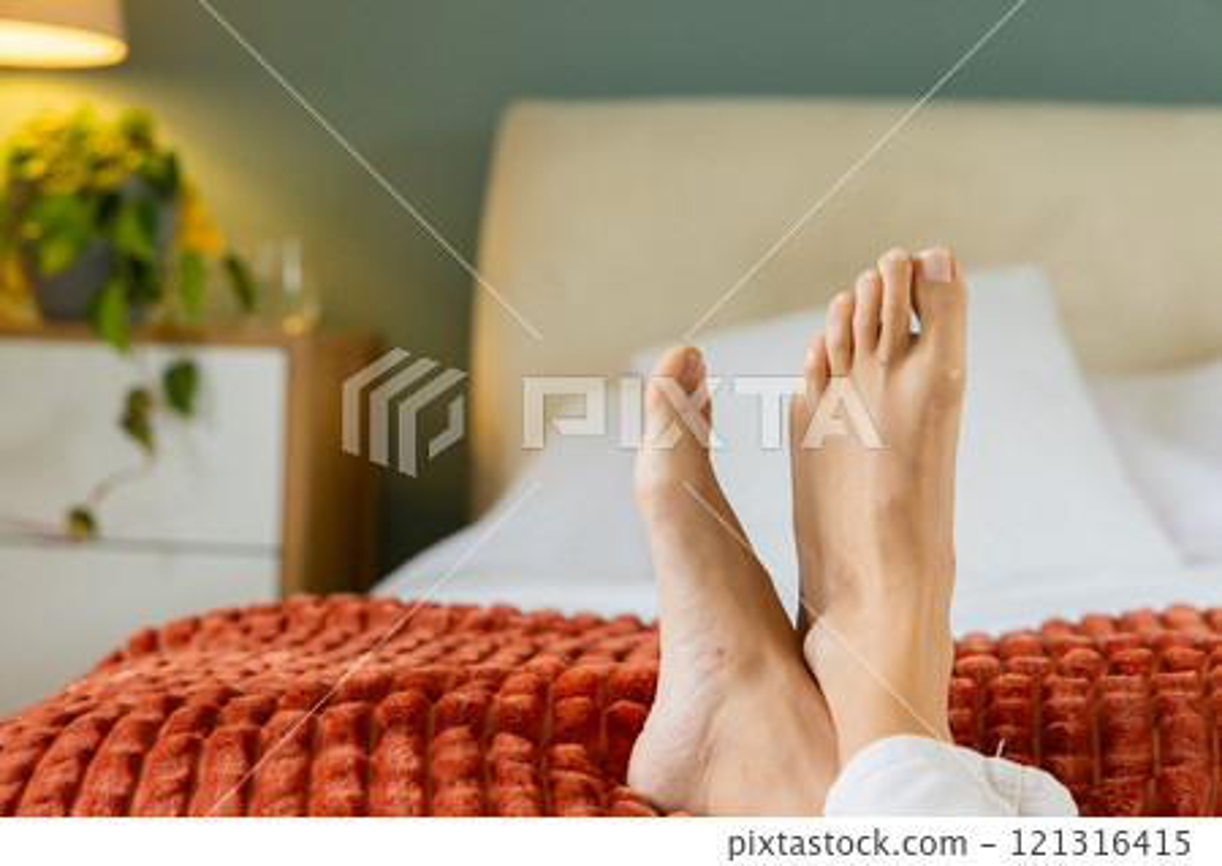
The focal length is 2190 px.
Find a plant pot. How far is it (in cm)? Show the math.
Position in the image: (93, 267)
Edges: (39, 308), (177, 204)
Size in pixels = sqrt((177 - 39)^2 + (308 - 204)^2) = 173 px
True size: about 17.0 cm
Depth = focal length * true size / size in pixels = 2190 * 17.0 / 173 = 215.2 cm
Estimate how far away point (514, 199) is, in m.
2.197
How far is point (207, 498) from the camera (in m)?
2.121
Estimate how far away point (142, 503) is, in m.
2.122
